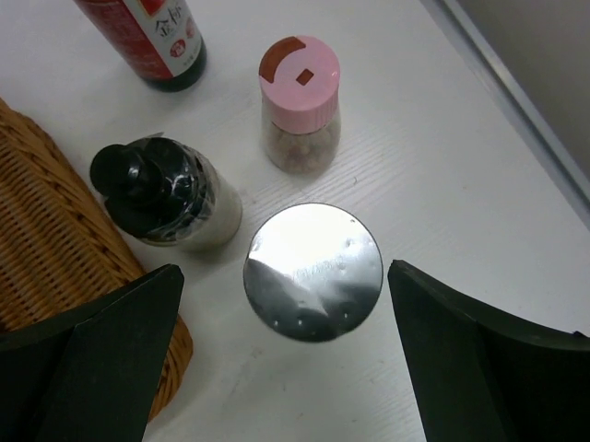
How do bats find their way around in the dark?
Many bats use echolocation, making calls and listening for the echoes.
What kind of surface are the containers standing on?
They are standing on a plain, whitish flat surface.
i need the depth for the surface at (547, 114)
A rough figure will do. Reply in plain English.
The depth is 328 mm.
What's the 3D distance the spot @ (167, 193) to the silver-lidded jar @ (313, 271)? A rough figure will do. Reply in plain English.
roughly 91 mm
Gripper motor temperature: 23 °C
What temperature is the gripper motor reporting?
The gripper motor is reporting 23 °C.
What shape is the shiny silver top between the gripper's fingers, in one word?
Round
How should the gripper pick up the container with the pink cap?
Grip its sides gently, keeping it upright.
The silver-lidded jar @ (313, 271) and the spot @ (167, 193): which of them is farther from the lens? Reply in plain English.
the spot @ (167, 193)
